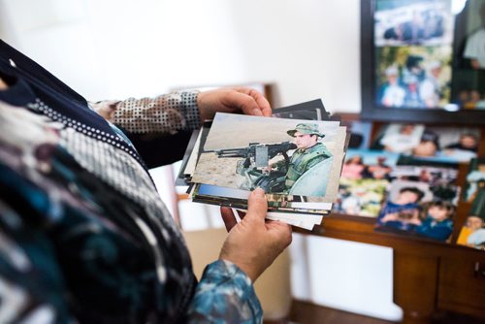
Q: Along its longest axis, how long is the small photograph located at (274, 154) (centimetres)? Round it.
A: 16 centimetres
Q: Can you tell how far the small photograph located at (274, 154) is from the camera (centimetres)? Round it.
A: 81 centimetres
